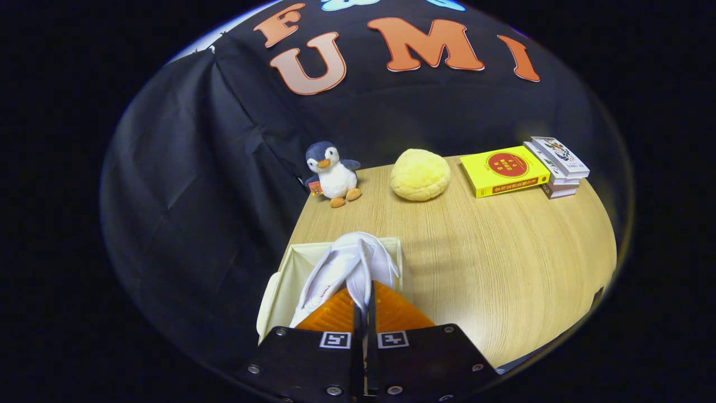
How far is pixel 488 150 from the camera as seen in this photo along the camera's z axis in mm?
549

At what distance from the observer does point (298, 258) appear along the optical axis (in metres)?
0.29

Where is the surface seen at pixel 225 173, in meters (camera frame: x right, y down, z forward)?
(-0.600, -0.174, 0.612)

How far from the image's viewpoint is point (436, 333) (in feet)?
0.21

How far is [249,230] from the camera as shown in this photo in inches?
27.84

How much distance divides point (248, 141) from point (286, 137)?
184mm

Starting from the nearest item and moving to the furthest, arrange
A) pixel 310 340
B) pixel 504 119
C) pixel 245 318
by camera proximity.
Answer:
pixel 310 340 < pixel 504 119 < pixel 245 318

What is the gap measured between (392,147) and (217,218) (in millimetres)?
777

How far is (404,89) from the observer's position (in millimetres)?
472

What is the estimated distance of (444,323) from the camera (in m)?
0.26

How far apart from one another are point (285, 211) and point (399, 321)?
883 mm

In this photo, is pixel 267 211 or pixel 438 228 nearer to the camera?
pixel 438 228

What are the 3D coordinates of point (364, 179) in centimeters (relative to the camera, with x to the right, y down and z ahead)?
(0.0, -11.4, 60.8)

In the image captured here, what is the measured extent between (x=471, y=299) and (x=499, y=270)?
9.2cm

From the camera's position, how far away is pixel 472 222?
39.0 centimetres

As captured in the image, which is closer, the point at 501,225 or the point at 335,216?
the point at 501,225

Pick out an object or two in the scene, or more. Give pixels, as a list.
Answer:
- white shoe (349, 266)

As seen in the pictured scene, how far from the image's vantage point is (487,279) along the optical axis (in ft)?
0.94
